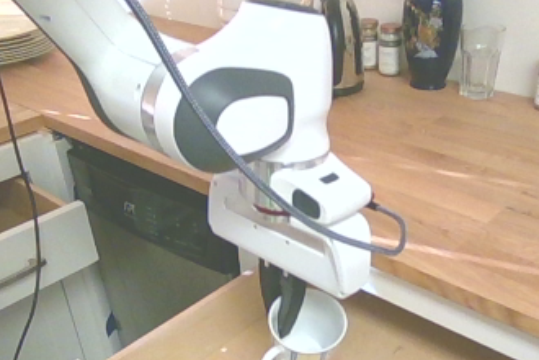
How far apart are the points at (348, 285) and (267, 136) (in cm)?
16.3
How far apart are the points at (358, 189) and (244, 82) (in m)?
0.15
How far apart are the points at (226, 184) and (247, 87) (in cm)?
18.9
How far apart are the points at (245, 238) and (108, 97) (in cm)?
20.3
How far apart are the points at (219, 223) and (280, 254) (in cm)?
9.1
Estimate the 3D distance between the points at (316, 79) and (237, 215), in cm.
18.3
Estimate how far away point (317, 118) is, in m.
0.57
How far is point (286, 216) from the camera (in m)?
0.61
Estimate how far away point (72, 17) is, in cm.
49.5
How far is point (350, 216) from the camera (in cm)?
58.7
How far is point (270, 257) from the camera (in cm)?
65.7
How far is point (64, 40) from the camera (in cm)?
50.3
